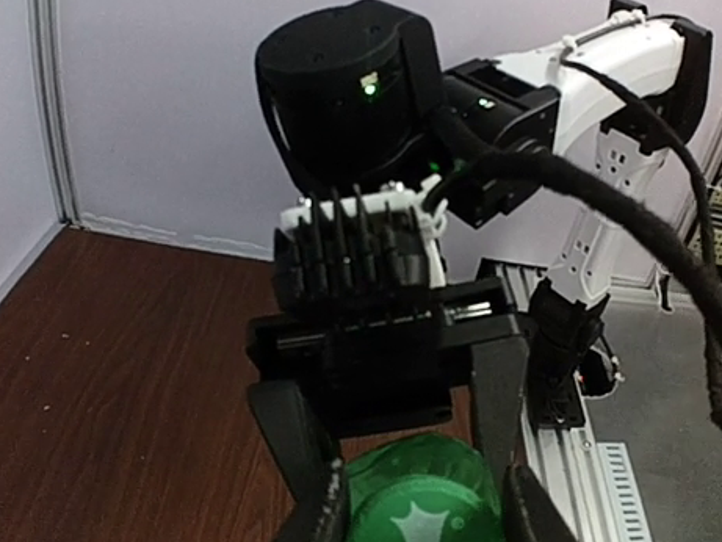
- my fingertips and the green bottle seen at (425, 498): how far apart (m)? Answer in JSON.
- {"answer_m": 0.011}
